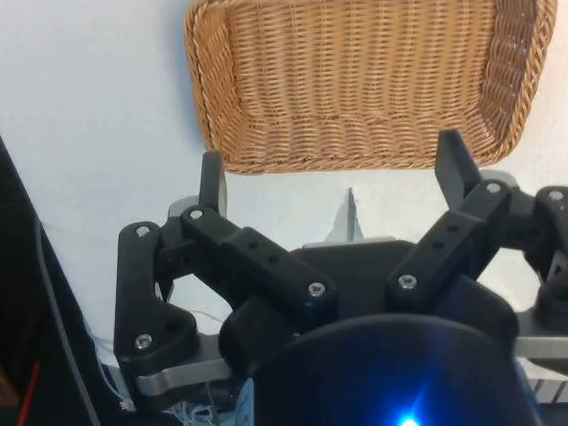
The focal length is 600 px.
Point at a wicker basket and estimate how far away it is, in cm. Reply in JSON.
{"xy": [317, 78], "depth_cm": 58.1}
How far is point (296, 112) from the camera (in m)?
0.609
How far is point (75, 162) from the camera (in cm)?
68.2
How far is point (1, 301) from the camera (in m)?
1.332
